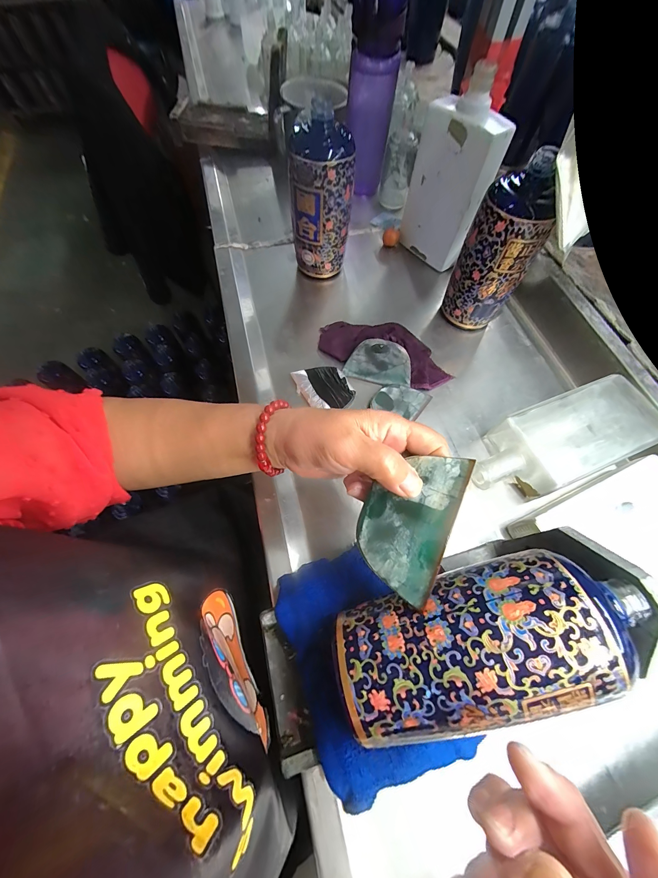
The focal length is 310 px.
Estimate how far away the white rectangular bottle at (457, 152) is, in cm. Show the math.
Endpoints: (491, 62), (406, 249)
Actual size: about 29.5 cm
Size in the image = sqrt((491 - 406)^2 + (249 - 62)^2) = 205 px
Depth = focal length * actual size / size in the image = 310 * 29.5 / 205 = 44.6 cm
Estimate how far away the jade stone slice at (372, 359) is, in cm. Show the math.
Endpoints: (343, 365), (410, 378)
Actual size: about 8.8 cm
Size in the image = sqrt((410 - 343)^2 + (378 - 365)^2) = 68 px
Depth = focal length * actual size / size in the image = 310 * 8.8 / 68 = 40.1 cm
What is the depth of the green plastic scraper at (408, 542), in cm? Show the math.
Endpoints: (460, 457), (409, 605)
Actual size: about 10.4 cm
Size in the image = sqrt((460 - 409)^2 + (605 - 457)^2) = 157 px
Depth = focal length * actual size / size in the image = 310 * 10.4 / 157 = 20.5 cm
